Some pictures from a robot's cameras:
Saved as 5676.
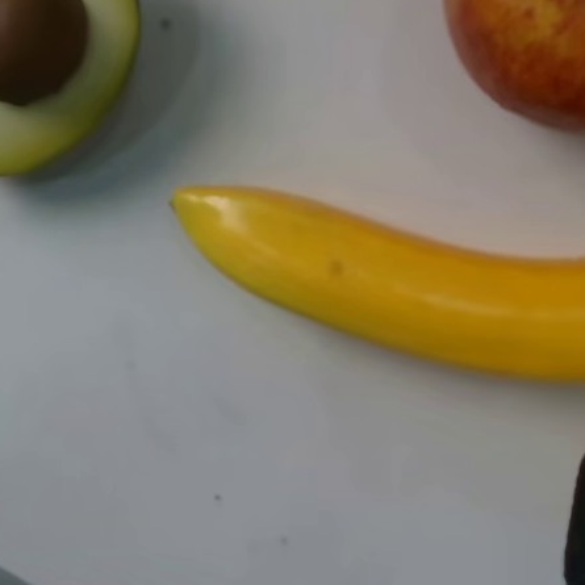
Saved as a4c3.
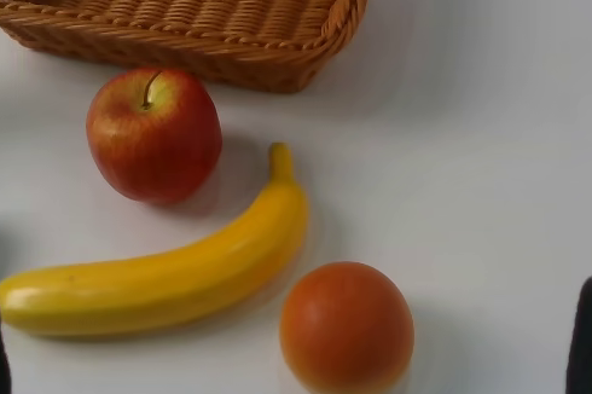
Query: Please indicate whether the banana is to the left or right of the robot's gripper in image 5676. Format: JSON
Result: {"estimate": "right"}
